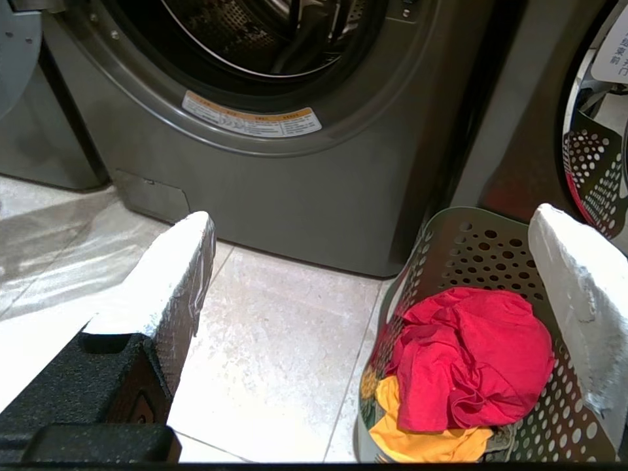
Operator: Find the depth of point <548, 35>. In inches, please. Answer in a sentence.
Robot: The depth of point <548, 35> is 17.2 in.
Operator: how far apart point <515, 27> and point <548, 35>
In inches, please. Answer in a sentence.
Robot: The 3D distance between point <515, 27> and point <548, 35> comes to 1.5 in.
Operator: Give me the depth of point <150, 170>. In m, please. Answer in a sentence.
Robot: The distance from the camera to point <150, 170> is 0.837 m.
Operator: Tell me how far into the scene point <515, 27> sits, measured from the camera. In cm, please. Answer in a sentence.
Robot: The distance between the lens and point <515, 27> is 45.9 cm.
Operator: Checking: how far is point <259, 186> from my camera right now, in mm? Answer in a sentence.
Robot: The camera sees point <259, 186> at a depth of 770 mm.
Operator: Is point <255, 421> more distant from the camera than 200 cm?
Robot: no
